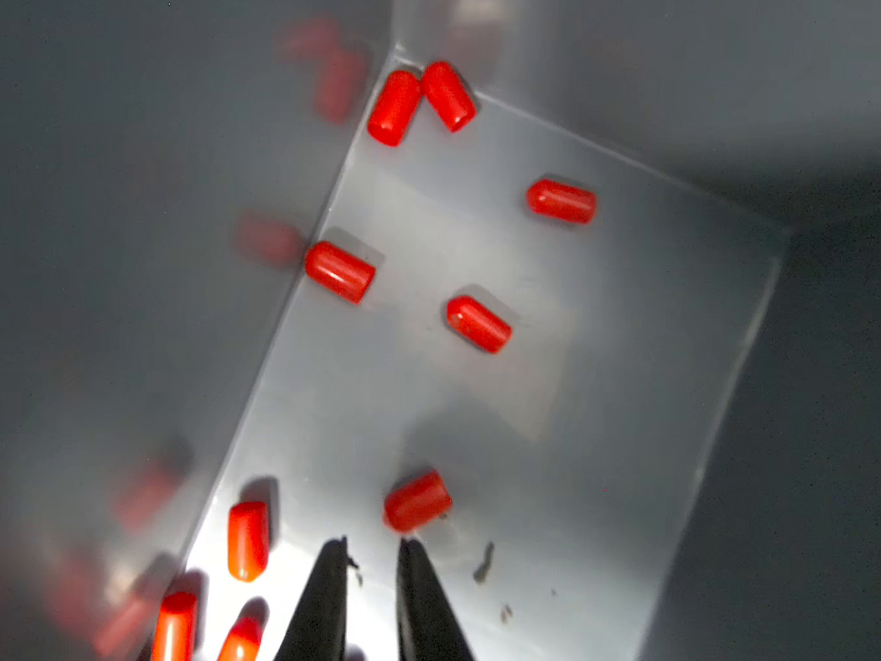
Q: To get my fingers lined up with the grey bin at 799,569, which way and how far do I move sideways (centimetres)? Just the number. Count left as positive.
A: -9.4
